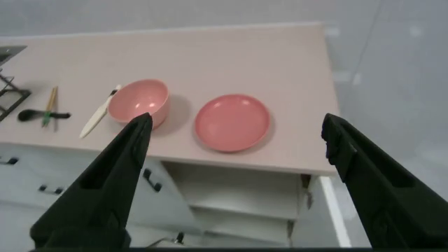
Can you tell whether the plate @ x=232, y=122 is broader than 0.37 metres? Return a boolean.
False
